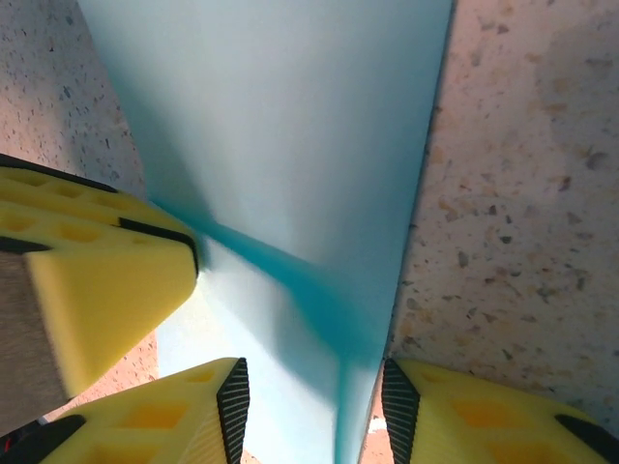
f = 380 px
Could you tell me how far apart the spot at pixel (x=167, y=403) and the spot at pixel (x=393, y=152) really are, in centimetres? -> 6.5 cm.
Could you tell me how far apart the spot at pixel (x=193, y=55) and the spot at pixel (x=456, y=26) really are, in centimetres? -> 6.8 cm.
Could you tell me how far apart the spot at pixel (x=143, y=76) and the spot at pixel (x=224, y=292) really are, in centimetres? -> 7.1 cm.
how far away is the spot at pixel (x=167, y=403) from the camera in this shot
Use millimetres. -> 70 mm.
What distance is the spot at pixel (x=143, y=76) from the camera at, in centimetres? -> 11.5 cm.
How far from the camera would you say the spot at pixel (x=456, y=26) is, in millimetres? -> 63 mm.
